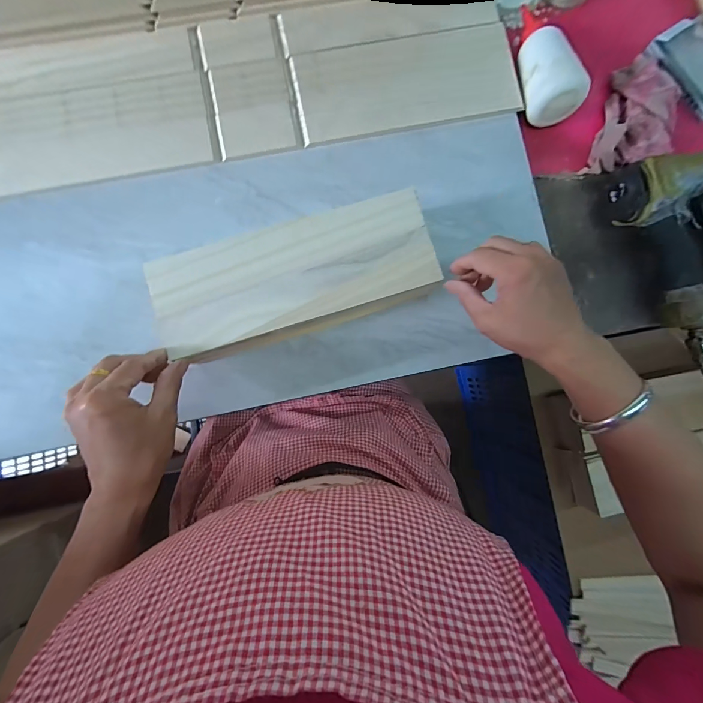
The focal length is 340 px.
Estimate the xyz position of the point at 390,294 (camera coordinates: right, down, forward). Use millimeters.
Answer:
(39, -58, 341)

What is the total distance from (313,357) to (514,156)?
35.3 cm

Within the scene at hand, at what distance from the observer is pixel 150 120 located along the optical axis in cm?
40.6

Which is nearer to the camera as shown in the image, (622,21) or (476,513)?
(622,21)

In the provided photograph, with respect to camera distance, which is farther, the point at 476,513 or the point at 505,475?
the point at 476,513

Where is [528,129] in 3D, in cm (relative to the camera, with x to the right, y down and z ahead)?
(22.8, -28.6, 43.4)

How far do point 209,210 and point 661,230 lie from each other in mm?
527

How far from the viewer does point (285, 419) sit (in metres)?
0.431

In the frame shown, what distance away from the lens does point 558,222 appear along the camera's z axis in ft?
1.422

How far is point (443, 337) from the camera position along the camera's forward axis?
0.391 meters

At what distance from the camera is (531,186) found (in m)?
0.414

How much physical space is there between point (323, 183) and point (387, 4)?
0.246 m

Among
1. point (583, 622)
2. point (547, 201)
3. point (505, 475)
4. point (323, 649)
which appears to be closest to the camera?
point (323, 649)

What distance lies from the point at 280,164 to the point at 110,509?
0.391 meters

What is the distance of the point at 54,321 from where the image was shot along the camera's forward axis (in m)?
0.384

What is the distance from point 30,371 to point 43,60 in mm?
386

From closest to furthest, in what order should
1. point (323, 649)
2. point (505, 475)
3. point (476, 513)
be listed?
point (323, 649), point (505, 475), point (476, 513)

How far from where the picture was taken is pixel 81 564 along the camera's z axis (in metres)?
0.257

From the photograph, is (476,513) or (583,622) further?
(476,513)

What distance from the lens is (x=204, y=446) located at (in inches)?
16.93

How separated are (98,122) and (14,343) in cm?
27.5

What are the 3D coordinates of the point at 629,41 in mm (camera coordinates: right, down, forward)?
(380, -424, 459)

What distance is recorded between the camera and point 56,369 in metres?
0.383
